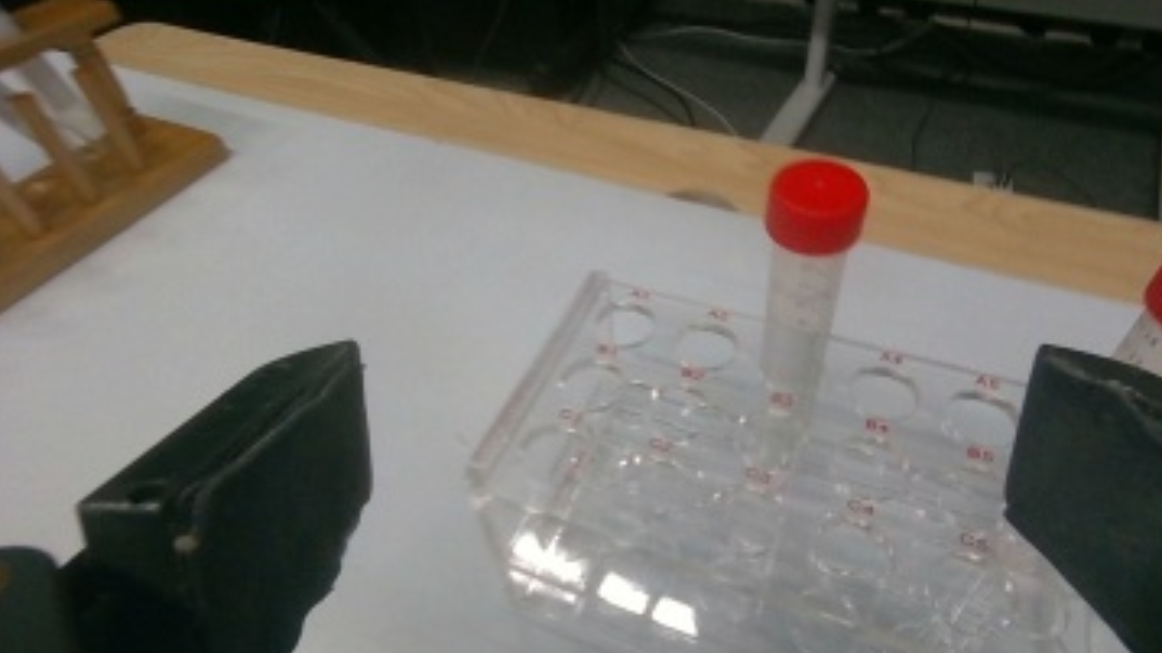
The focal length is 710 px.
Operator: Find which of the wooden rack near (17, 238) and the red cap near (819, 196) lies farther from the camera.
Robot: The wooden rack is deeper.
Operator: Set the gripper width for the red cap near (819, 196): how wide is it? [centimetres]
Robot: Just about 1.9 cm.
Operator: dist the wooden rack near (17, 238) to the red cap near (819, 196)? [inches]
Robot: That's roughly 14.9 in.
